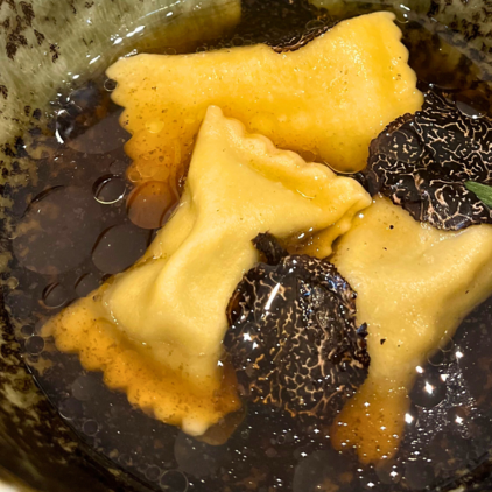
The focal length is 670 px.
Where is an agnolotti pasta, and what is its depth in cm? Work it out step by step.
Position in the image: (203, 272)
Edges: (119, 386), (292, 153)
Size in pixels = √((292 - 119)² + (386 - 153)²) = 290 px
True size ≈ 4.9 cm
Depth = focal length × true size / size in pixels = 670 × 4.9 / 290 = 11.3 cm
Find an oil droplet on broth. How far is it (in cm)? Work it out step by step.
Position in the image: (119, 248)
Edges: (95, 265), (146, 231)
Size in pixels = √((146 - 95)² + (265 - 231)²) = 61 px
True size ≈ 1.1 cm
Depth = focal length × true size / size in pixels = 670 × 1.1 / 61 = 12.1 cm
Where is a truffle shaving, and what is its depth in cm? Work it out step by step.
Position in the image: (296, 335)
Edges: (266, 234), (322, 419)
Size in pixels = √((322 - 266)² + (419 - 234)²) = 193 px
True size ≈ 3.1 cm
Depth = focal length × true size / size in pixels = 670 × 3.1 / 193 = 10.8 cm
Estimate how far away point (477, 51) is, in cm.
14.0
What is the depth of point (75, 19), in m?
0.136
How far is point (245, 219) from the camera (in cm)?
11.4
